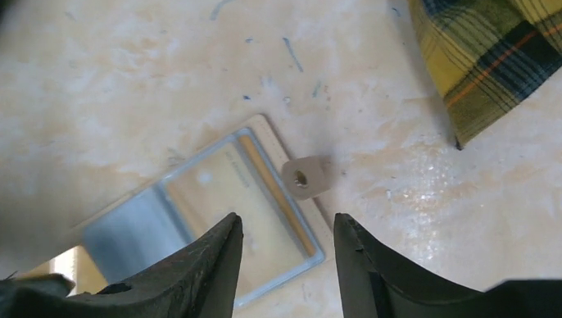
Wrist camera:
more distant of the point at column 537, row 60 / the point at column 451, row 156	point at column 451, row 156
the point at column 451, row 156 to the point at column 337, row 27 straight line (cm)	10.4
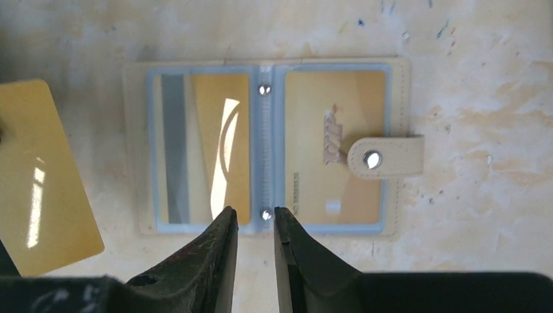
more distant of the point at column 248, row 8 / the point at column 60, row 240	point at column 248, row 8
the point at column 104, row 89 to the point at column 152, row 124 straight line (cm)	3.8
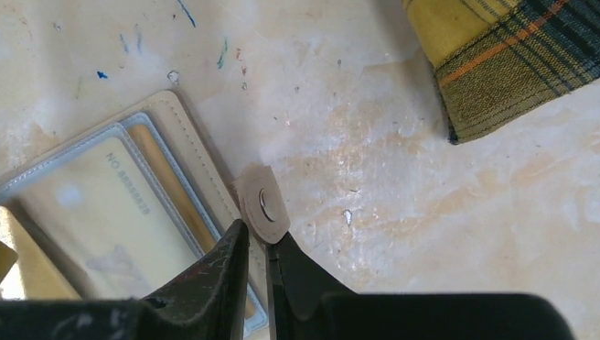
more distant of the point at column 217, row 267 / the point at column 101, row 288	point at column 101, row 288
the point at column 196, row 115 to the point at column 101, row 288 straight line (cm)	7.7
